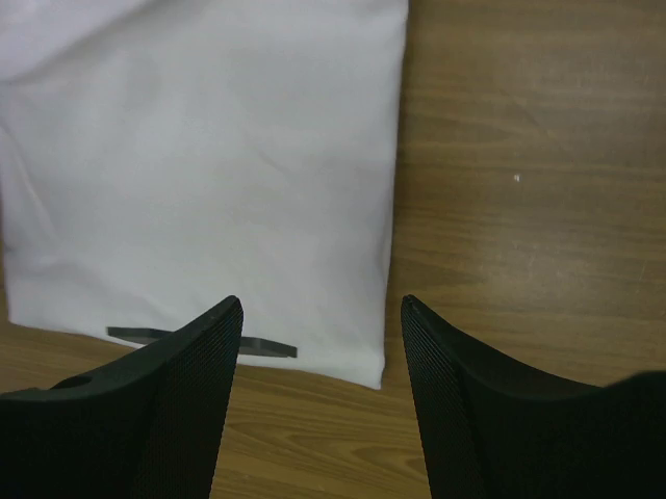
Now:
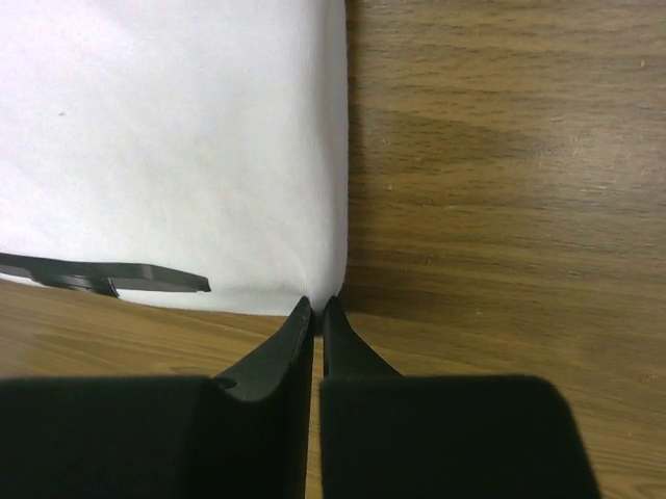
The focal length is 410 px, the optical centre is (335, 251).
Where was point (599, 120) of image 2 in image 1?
[502, 269]
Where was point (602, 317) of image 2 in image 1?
hidden
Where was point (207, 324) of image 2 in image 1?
[270, 385]
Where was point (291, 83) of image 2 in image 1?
[357, 245]
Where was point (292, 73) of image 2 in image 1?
[358, 240]
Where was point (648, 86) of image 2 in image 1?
[519, 256]
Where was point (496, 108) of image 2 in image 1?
[456, 261]
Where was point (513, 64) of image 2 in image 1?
[462, 243]
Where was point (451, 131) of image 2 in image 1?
[434, 270]
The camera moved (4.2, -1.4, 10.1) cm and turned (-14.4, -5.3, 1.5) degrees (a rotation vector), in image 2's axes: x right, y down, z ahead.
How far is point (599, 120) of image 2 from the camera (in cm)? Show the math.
In image 1: (502, 269)
Lens distortion: small
With the camera's turn undone = (502, 269) rotated by (14.4, 5.3, -1.5) degrees = (552, 158)
Parallax in x = 552 - 599 = -47 px
Pixels from centre = 552 - 335 = 217 px
Depth = (focal length * move right - pixels from centre * move ahead) / parallax = (410 * 4.2 - 217 * 10.1) / (-47) = (1722 - 2191.7) / (-47) = -469.7 / (-47) = 10.0 cm
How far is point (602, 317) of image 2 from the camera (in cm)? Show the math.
In image 1: hidden, so can't triangulate
Depth by eye ≈ 12.3 cm
